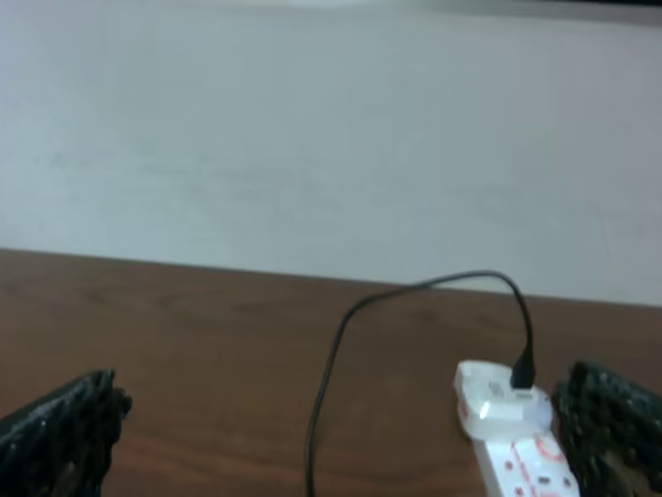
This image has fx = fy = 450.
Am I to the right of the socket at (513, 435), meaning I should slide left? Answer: No.
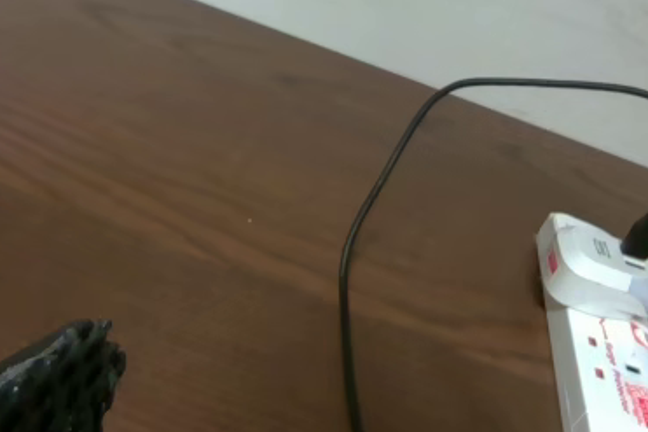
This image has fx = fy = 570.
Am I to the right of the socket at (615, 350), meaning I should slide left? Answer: No.
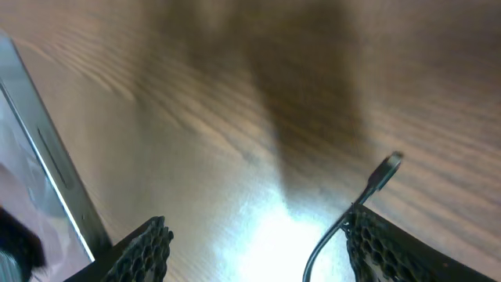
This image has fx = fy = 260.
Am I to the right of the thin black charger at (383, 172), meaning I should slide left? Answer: No.
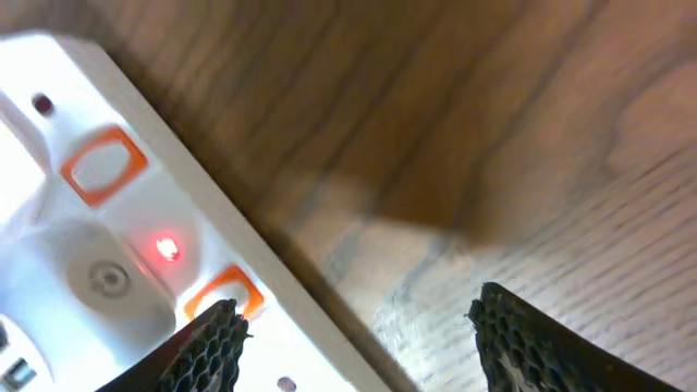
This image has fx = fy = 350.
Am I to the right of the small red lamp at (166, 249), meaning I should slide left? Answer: Yes.
